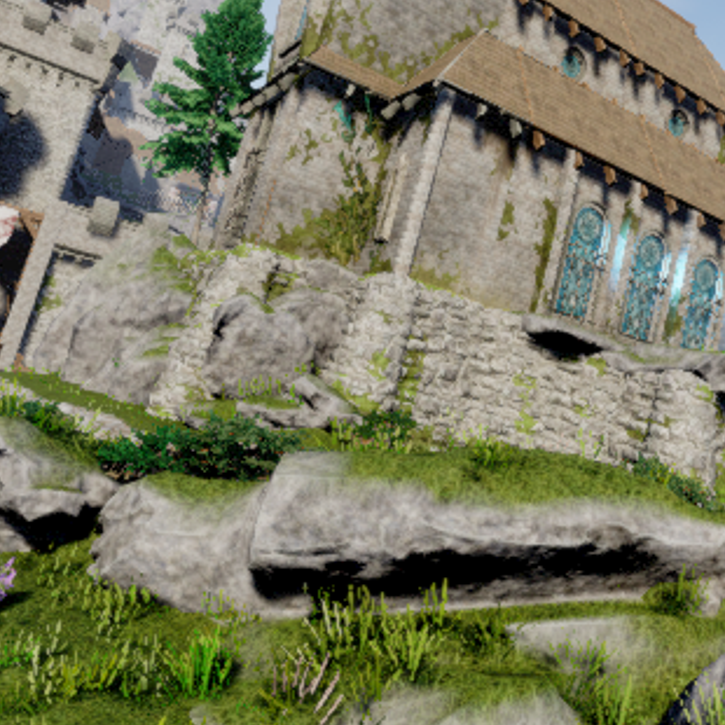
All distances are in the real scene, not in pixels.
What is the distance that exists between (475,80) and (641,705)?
57.3ft

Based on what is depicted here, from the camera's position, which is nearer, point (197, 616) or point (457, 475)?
point (457, 475)

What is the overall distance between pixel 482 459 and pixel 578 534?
5.20 ft

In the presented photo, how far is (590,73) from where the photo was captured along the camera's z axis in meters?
26.7

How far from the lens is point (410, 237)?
68.1 ft

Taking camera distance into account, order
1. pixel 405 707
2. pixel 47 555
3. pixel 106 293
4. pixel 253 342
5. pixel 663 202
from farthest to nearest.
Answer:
pixel 106 293 > pixel 663 202 > pixel 253 342 > pixel 47 555 > pixel 405 707

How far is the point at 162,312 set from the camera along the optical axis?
80.2 feet

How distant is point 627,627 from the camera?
31.4 feet

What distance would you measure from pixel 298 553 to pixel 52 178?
4916 cm

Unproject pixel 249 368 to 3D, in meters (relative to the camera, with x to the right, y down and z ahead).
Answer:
(-2.78, 0.01, 20.22)

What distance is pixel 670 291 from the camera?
25.4 meters

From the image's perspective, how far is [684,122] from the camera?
29158 millimetres

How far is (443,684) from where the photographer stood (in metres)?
9.15

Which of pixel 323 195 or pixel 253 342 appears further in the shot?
pixel 323 195

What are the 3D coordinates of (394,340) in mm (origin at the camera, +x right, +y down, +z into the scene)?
(929, -676, 19793)

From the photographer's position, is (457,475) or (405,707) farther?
(457,475)

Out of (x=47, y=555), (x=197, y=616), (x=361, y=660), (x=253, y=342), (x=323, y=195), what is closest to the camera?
(x=361, y=660)

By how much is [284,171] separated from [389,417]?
876 centimetres

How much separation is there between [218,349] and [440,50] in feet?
40.9

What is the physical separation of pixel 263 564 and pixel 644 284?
18.9m

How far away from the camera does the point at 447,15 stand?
24.0 metres

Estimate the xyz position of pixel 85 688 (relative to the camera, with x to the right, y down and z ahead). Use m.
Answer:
(-2.86, 3.40, 9.18)

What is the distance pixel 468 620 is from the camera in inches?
402
